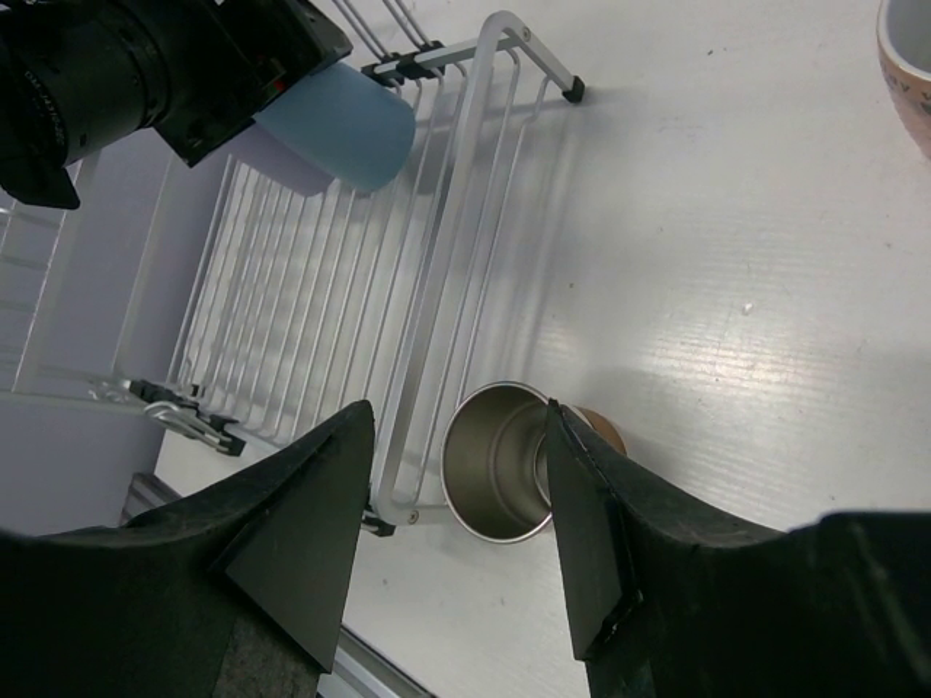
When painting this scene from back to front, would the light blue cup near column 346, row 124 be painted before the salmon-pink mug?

Yes.

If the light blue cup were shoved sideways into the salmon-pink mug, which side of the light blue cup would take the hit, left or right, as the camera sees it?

Right.

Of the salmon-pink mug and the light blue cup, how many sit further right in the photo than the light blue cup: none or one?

One.

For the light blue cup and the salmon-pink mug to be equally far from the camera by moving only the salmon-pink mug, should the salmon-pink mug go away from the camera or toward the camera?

Away from the camera.

